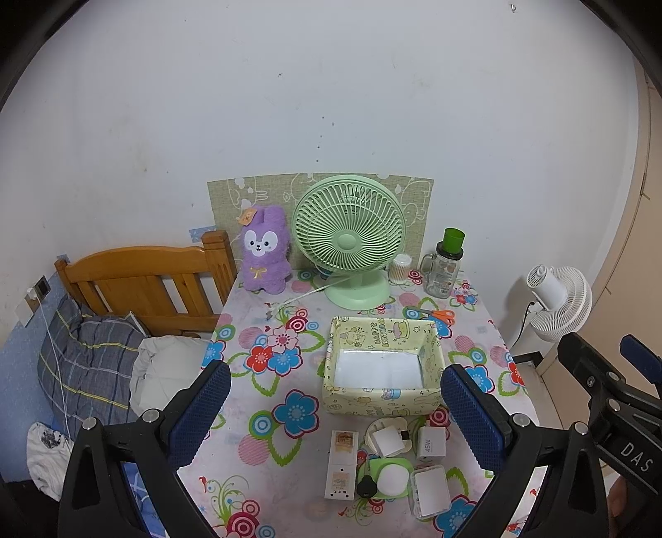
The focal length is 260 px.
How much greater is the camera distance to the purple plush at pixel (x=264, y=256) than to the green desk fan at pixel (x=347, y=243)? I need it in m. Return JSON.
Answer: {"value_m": 0.153}
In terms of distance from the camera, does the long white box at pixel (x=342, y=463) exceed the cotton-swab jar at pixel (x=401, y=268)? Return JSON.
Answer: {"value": false}
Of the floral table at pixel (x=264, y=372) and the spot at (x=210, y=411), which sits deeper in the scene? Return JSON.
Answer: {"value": "floral table at pixel (x=264, y=372)"}
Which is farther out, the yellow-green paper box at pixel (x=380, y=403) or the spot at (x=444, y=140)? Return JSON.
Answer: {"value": "spot at (x=444, y=140)"}
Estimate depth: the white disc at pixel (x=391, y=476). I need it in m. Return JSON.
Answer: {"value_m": 0.305}
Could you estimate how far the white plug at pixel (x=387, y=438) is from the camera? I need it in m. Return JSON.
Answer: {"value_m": 0.351}
